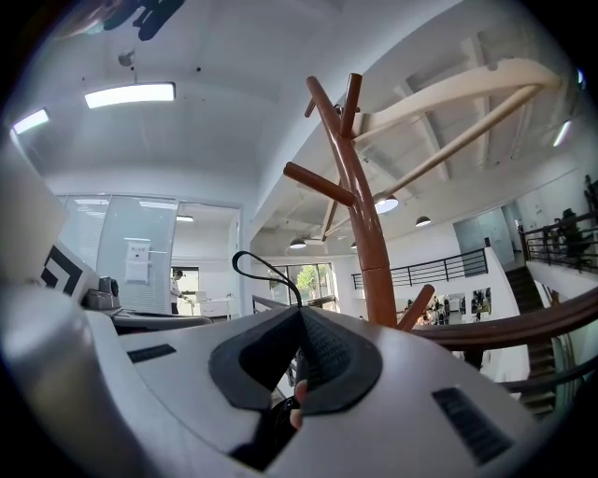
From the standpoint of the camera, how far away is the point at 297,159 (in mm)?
1096

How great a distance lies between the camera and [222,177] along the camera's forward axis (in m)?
2.06

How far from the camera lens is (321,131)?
0.85 meters

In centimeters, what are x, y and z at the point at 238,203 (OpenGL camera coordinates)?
(-98.7, 55.2, -210.0)

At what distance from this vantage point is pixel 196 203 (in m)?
1.76

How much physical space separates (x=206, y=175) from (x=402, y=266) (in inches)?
281.64

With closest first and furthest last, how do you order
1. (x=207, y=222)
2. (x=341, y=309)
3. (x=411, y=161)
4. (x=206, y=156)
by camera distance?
(x=206, y=156) < (x=411, y=161) < (x=207, y=222) < (x=341, y=309)

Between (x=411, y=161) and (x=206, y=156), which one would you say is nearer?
(x=206, y=156)

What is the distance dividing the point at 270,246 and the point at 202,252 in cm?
247.8

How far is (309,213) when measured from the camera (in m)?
5.03

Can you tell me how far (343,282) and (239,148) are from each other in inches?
282.20

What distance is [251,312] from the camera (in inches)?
68.86

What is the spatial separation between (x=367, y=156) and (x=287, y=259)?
4642 millimetres

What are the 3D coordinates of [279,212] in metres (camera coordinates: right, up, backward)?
(-0.694, 0.835, -4.559)

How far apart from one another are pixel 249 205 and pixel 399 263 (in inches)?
247.90

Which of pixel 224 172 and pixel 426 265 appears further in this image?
pixel 426 265

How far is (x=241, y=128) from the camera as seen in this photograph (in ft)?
6.33

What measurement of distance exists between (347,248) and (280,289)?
12.584 feet

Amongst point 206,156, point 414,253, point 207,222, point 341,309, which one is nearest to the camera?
point 206,156

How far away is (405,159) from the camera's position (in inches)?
119.34

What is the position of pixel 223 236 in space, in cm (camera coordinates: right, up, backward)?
(-258.9, 3.7, -439.4)

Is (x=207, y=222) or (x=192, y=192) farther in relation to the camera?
(x=207, y=222)

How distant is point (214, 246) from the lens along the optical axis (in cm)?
416.5
